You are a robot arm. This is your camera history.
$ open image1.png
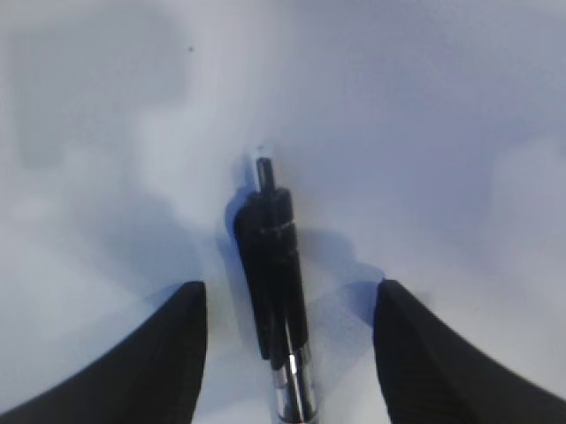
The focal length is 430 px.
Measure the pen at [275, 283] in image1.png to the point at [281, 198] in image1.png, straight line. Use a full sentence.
The Euclidean distance from the pen at [275, 283] in image1.png to the point at [281, 198] in image1.png measures 2.3 centimeters.
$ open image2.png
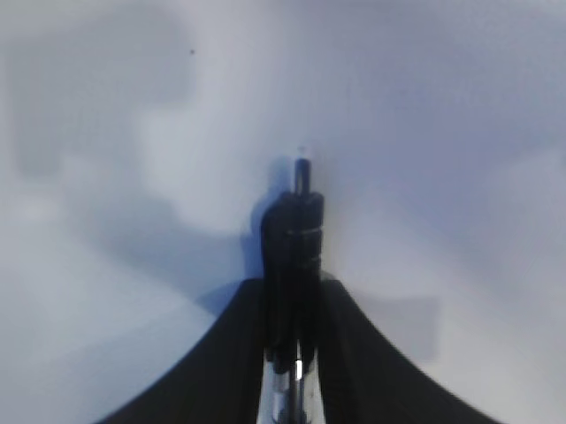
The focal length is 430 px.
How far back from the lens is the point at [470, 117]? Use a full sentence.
The distance from the camera to the point at [470, 117] is 10.8 centimeters.
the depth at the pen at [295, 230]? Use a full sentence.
In this image, the depth of the pen at [295, 230] is roughly 10.6 centimeters.
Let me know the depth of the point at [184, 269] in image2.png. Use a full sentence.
Relative to the camera, the point at [184, 269] in image2.png sits at a depth of 11.8 centimeters.
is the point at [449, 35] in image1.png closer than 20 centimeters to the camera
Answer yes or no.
yes
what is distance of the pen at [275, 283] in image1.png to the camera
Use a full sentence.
As far as I can tell, the pen at [275, 283] in image1.png is 11.3 centimeters from the camera.
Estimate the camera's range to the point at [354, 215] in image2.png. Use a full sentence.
The point at [354, 215] in image2.png appears at a camera distance of 11.5 centimeters.
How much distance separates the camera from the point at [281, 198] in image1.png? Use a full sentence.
The point at [281, 198] in image1.png lies at roughly 10.8 centimeters from the camera.
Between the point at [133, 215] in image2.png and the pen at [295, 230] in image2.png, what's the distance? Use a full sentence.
The Euclidean distance from the point at [133, 215] in image2.png to the pen at [295, 230] in image2.png measures 4.3 centimeters.
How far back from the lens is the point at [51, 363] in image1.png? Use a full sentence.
The estimated depth of the point at [51, 363] in image1.png from the camera is 12.7 centimeters.
